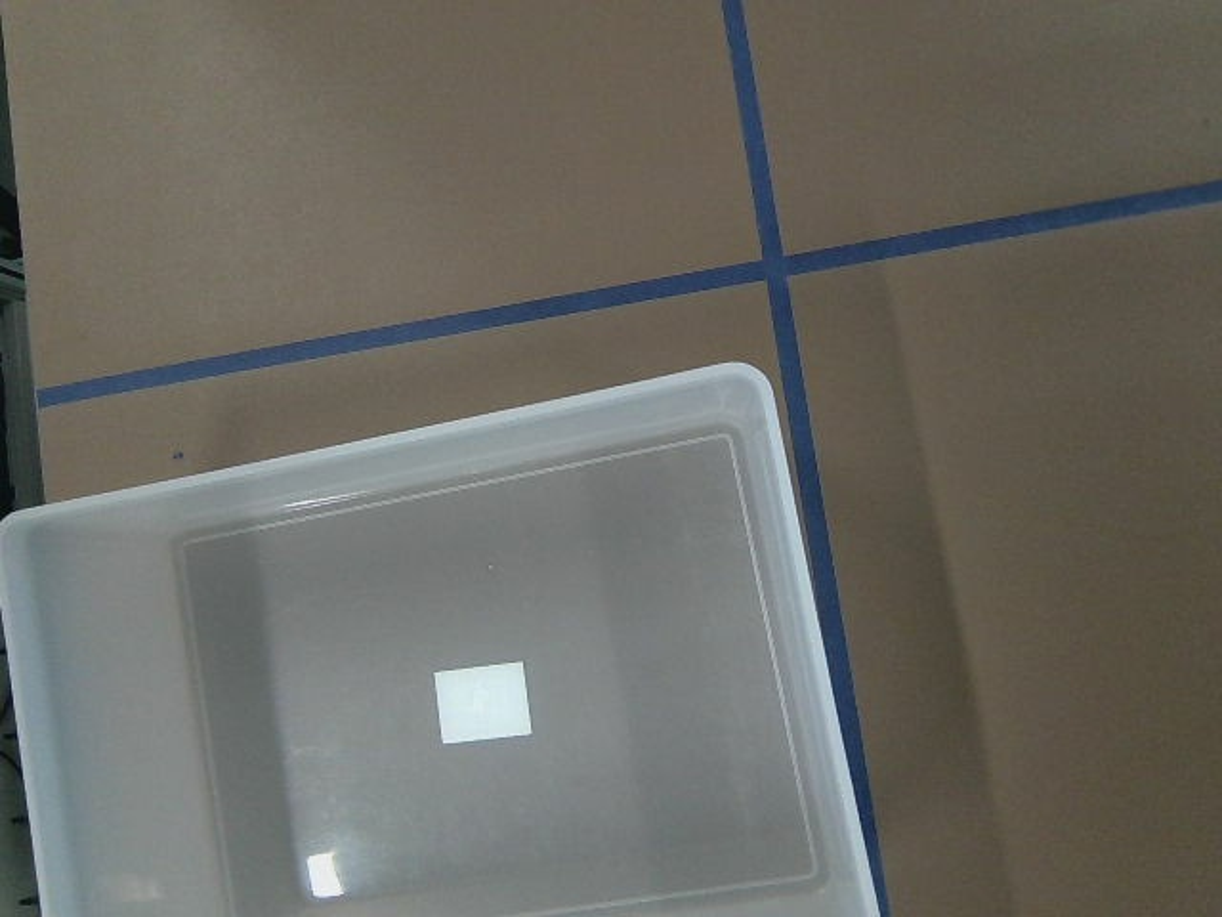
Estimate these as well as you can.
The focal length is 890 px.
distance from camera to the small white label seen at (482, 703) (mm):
437
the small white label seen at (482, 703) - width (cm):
4.5
